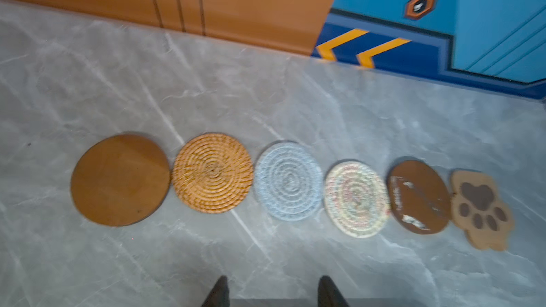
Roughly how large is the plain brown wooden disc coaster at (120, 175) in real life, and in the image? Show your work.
Actual span ~ 10.9 cm
Edge pixels: (109, 137), (131, 224)
Span in pixels = sqrt((131 - 109)**2 + (224 - 137)**2) = 90 px
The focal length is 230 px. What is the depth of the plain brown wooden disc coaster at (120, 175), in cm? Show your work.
Distance = focal length * actual span / span in pixels = 230 * 10.9 / 90 = 27.9 cm
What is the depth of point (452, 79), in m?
0.50
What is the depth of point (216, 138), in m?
0.33
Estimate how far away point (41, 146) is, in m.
0.29
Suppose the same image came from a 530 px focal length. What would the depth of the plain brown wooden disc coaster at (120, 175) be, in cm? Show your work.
Distance = focal length * actual span / span in pixels = 530 * 10.9 / 90 = 64.2 cm
